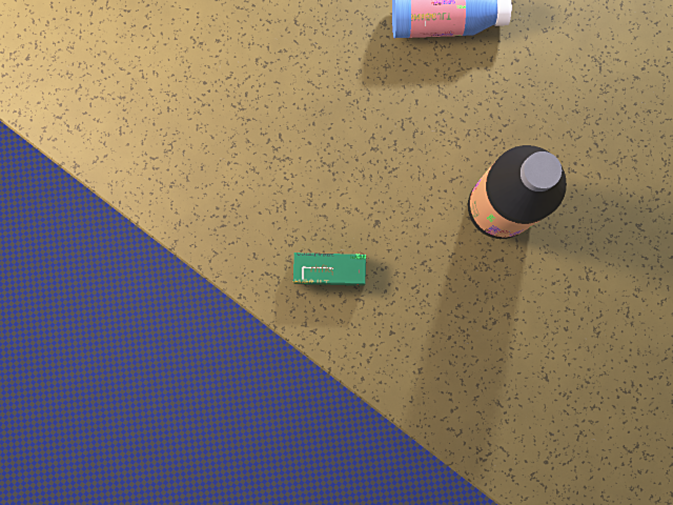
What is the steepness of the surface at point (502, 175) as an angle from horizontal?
58 deg.

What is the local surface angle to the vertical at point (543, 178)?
90 deg.

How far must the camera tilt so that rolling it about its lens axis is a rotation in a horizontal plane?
7 deg.

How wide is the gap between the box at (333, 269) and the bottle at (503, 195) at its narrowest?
11.2 centimetres.

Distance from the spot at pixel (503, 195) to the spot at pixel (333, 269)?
18.3 centimetres.

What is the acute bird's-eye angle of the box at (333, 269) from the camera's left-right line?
2 deg.

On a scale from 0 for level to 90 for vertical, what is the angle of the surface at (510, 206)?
58 deg.

